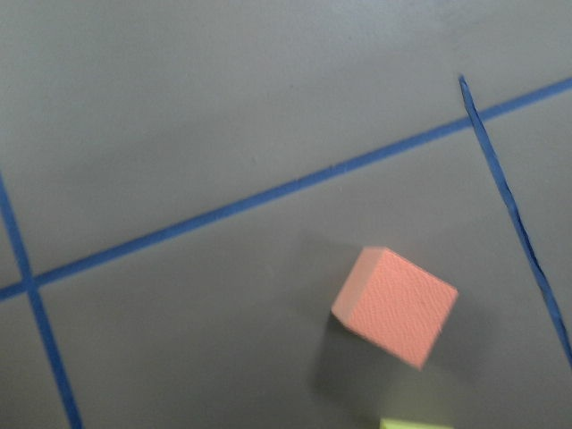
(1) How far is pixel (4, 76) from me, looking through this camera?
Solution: around 34.9 centimeters
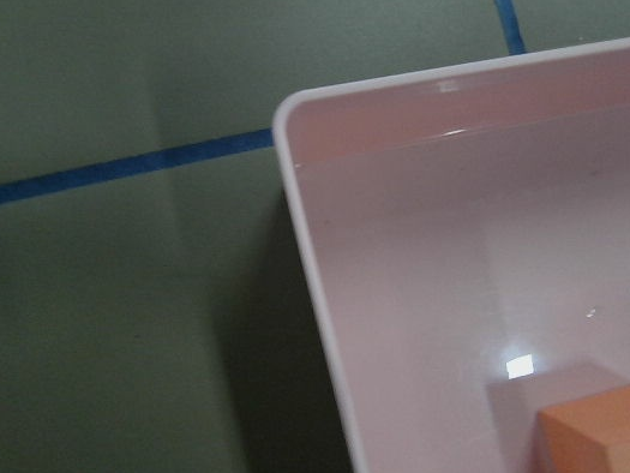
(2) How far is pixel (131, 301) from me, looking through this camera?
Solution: around 29.6 centimeters
